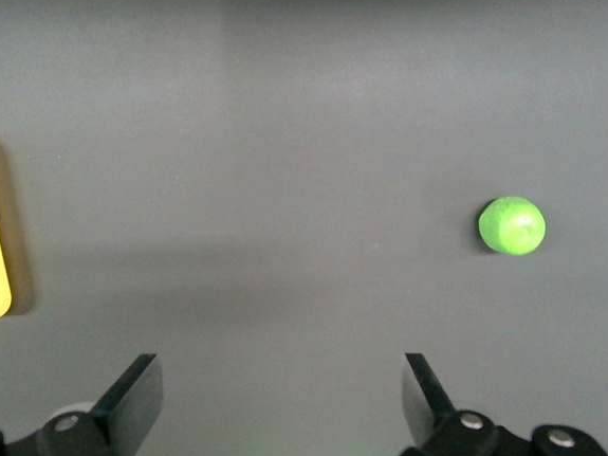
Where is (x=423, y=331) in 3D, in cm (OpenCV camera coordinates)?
(17.5, 15.2, 60.2)

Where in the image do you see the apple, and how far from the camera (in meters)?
[513,225], 0.496 meters

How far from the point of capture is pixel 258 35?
50.9 centimetres

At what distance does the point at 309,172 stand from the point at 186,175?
165 mm

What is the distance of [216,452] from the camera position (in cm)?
65.4

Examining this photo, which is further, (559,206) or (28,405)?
(28,405)

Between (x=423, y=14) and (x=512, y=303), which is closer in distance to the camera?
(x=423, y=14)

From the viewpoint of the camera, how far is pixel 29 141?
0.541 meters

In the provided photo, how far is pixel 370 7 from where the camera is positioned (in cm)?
50.1

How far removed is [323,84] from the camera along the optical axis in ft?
1.713

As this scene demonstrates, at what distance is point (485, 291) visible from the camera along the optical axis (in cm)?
58.7

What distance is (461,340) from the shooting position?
0.605 meters

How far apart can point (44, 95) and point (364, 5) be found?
0.427 meters

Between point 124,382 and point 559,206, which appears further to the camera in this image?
point 559,206

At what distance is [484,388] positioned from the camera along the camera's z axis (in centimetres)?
62.4

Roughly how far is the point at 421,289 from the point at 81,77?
54.0cm

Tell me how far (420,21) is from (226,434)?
657 millimetres

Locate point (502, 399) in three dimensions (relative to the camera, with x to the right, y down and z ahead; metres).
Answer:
(0.305, 0.263, 0.628)
